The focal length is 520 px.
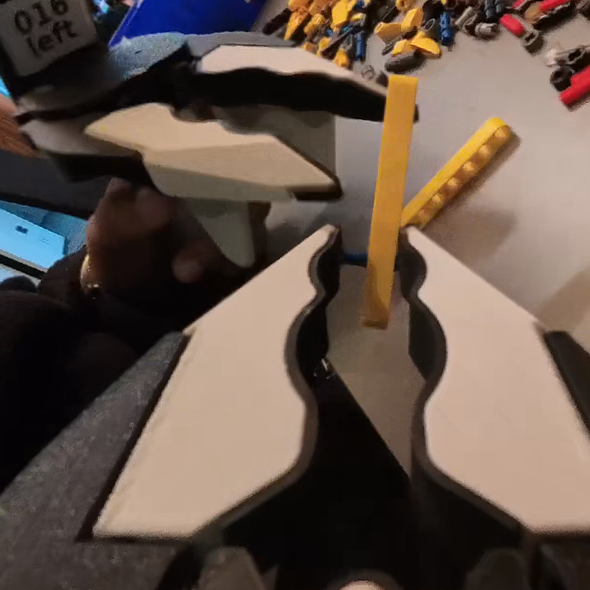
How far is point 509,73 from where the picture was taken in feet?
0.633

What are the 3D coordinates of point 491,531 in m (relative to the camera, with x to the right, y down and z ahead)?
(0.026, 0.030, 0.065)

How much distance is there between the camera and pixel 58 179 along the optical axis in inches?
55.49

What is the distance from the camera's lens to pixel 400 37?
0.275m

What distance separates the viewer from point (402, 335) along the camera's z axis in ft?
0.592

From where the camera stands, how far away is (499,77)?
19.6 centimetres

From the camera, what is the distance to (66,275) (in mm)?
353

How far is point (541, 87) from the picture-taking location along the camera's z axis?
17.4 centimetres

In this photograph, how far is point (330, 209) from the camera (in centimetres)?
26.7

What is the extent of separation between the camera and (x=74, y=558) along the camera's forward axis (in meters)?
0.066
